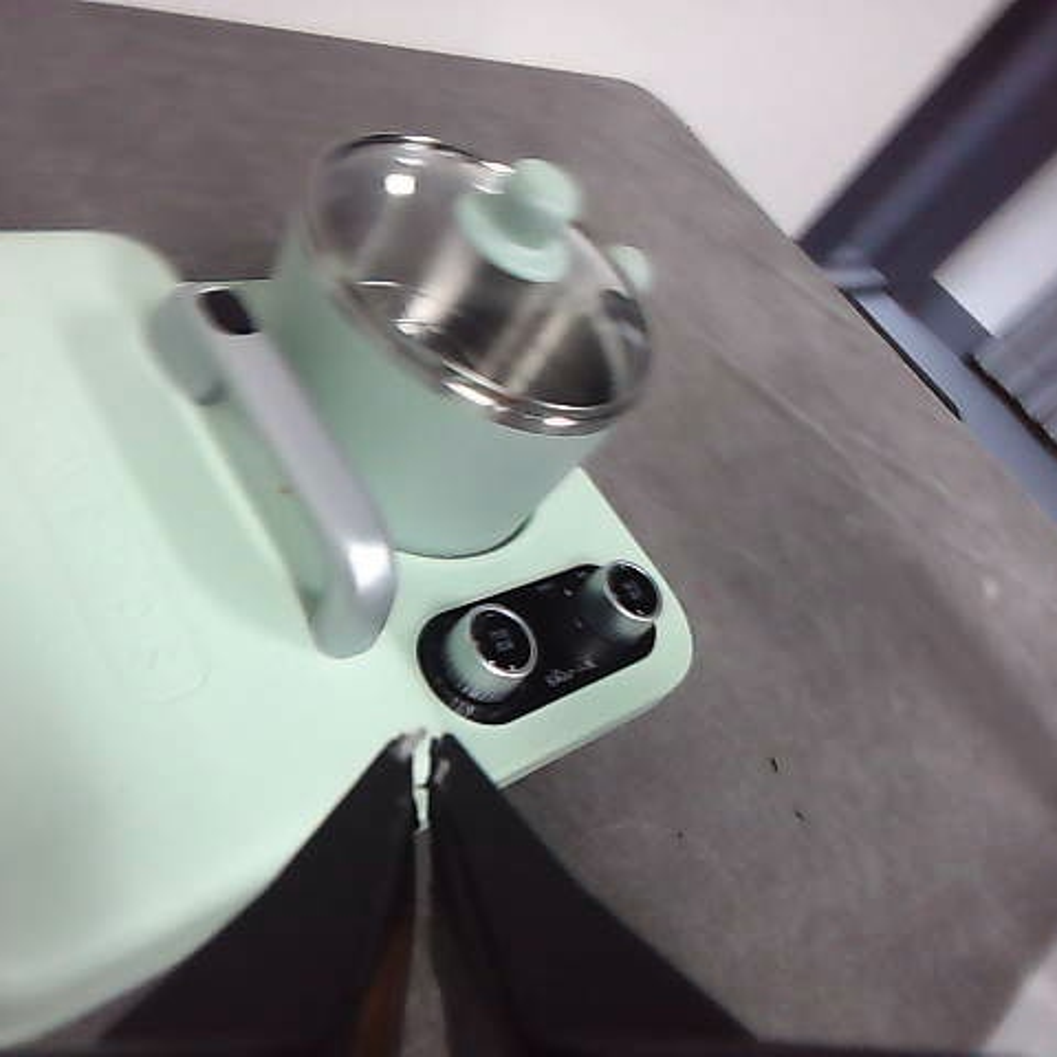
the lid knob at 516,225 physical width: 0.043 meters
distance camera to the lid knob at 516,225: 0.371 meters
